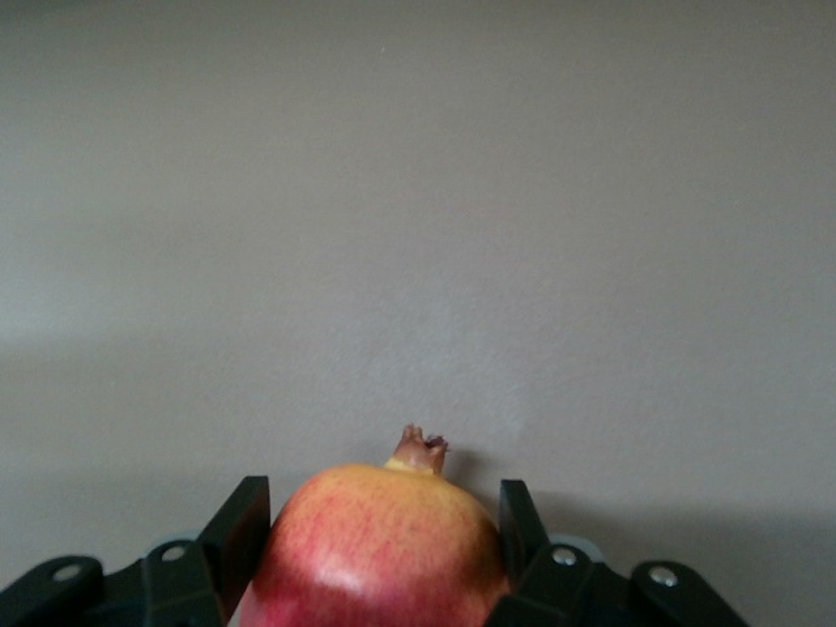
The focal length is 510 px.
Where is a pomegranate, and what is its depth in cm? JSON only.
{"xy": [384, 545], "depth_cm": 12.4}
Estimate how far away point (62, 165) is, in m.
0.286
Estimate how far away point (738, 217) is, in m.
0.186
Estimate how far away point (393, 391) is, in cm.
20.2
